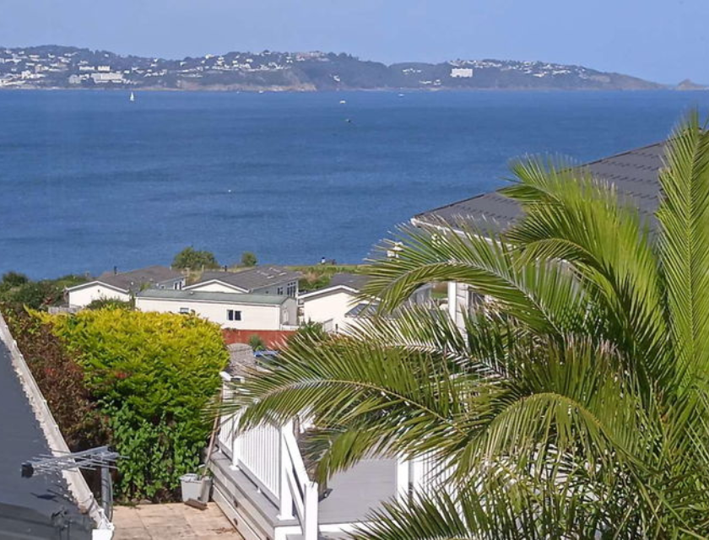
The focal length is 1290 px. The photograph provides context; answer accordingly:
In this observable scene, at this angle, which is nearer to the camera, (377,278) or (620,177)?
(377,278)

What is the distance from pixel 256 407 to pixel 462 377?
75cm

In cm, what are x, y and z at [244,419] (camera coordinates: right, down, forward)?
(-39, 52, 453)

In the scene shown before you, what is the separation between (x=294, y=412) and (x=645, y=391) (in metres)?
1.23

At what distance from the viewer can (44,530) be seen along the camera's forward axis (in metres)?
5.58

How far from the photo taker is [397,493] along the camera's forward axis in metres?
7.49

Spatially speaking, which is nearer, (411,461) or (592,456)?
(592,456)

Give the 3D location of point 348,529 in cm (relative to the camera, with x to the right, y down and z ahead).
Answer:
(-4, 150, 748)

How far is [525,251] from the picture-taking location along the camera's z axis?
4680 millimetres

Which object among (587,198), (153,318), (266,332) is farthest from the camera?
(266,332)

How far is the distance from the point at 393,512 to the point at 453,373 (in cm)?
74

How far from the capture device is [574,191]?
4957 millimetres

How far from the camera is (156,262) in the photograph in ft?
239

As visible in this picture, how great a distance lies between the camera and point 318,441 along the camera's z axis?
15.9 ft

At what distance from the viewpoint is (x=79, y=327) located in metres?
10.4

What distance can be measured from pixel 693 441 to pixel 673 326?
48 centimetres

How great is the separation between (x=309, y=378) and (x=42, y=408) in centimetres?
427

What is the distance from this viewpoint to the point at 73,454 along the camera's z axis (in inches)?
259

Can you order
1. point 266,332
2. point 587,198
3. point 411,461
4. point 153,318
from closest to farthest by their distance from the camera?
point 587,198, point 411,461, point 153,318, point 266,332

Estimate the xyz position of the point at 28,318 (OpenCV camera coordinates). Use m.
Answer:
(-2.90, 0.43, 11.50)

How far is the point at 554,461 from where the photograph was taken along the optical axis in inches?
178

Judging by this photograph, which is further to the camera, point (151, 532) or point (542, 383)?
point (151, 532)

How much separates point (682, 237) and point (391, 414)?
126cm
